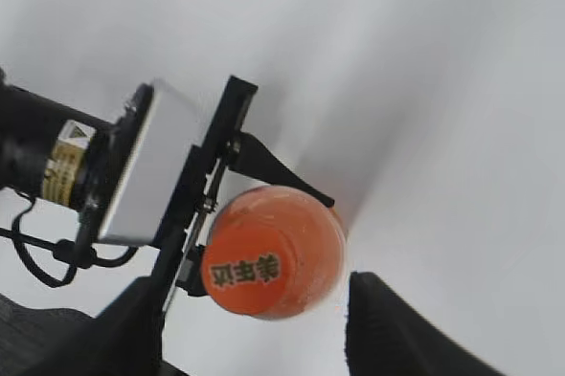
How far would my fingertips travel in a straight line to get to the label near (77,134)? A rough figure will do. Write numbers in words.
=> Eighteen centimetres.
How far would my fingertips travel in a straight line to get to the bottle? A rough figure will do. Write numbers in words.
=> Three centimetres.
